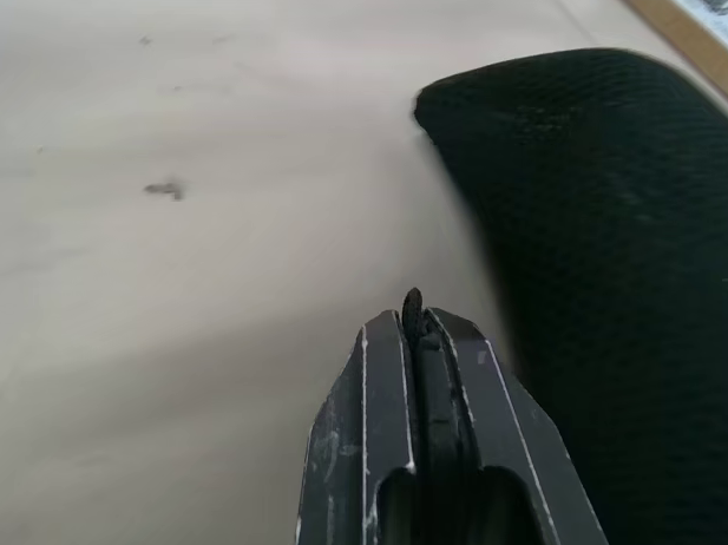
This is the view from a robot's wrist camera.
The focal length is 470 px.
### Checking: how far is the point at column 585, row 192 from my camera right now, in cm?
Roughly 10.7cm

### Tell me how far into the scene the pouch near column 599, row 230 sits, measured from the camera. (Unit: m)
Roughly 0.101m

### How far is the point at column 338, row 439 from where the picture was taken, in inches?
Roughly 2.4in

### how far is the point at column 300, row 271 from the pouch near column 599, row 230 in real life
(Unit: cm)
Roughly 6.9cm

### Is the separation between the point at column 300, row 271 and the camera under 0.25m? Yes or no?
Yes

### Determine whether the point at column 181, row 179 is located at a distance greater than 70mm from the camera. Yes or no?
Yes

